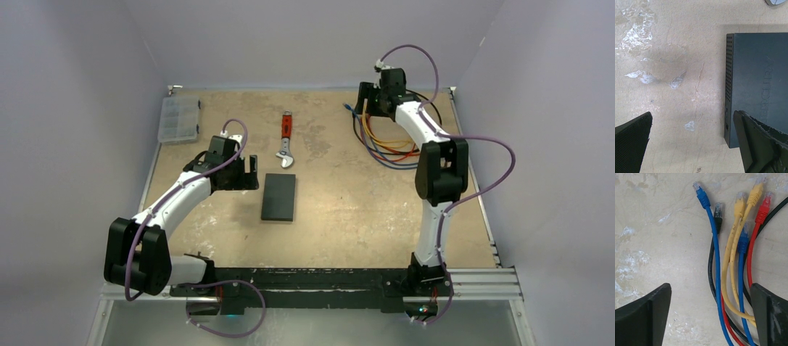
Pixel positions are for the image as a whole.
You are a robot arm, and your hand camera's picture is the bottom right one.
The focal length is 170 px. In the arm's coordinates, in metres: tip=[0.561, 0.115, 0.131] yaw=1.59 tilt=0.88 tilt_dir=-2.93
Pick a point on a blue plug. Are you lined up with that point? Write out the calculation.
Blue plug: pixel (702, 194)
Where the gripper would land if it went straight down: (723, 291)
Offset right in the image ≈ -0.031 m
Offset up in the image ≈ 0.134 m
Image right, in the arm's axes = (cos(yaw), sin(yaw)) = (cos(1.59), sin(1.59)) = (-0.019, 1.000)
Image up, in the arm's axes = (-sin(yaw), cos(yaw)) = (-1.000, -0.019)
Move = offset right · image right + offset up · image up = -0.031 · (-0.019, 1.000) + 0.134 · (-1.000, -0.019) = (-0.133, -0.034) m
New position = tip + move = (0.561, 0.115) + (-0.133, -0.034) = (0.428, 0.081) m
Distance to move = √((-0.133)² + (-0.034)²) = 0.137 m
Lined up (within 0.02 m)? 0.137 ≥ 0.02, so no
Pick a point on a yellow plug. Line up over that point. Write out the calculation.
Yellow plug: pixel (754, 194)
Where the gripper would land if it went straight down: (723, 291)
Offset right in the image ≈ 0.040 m
Offset up in the image ≈ 0.126 m
Image right, in the arm's axes = (cos(yaw), sin(yaw)) = (cos(1.59), sin(1.59)) = (-0.019, 1.000)
Image up, in the arm's axes = (-sin(yaw), cos(yaw)) = (-1.000, -0.019)
Move = offset right · image right + offset up · image up = 0.040 · (-0.019, 1.000) + 0.126 · (-1.000, -0.019) = (-0.127, 0.038) m
New position = tip + move = (0.561, 0.115) + (-0.127, 0.038) = (0.434, 0.153) m
Distance to move = √((-0.127)² + 0.038²) = 0.133 m
Lined up before moving (within 0.02 m)? 0.133 ≥ 0.02, so no
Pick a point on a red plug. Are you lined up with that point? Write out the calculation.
Red plug: pixel (764, 205)
Where the gripper would land if it went straight down: (723, 291)
Offset right in the image ≈ 0.052 m
Offset up in the image ≈ 0.113 m
Image right, in the arm's axes = (cos(yaw), sin(yaw)) = (cos(1.59), sin(1.59)) = (-0.019, 1.000)
Image up, in the arm's axes = (-sin(yaw), cos(yaw)) = (-1.000, -0.019)
Move = offset right · image right + offset up · image up = 0.052 · (-0.019, 1.000) + 0.113 · (-1.000, -0.019) = (-0.114, 0.050) m
New position = tip + move = (0.561, 0.115) + (-0.114, 0.050) = (0.447, 0.165) m
Distance to move = √((-0.114)² + 0.050²) = 0.124 m
Lined up (within 0.02 m)? 0.124 ≥ 0.02, so no
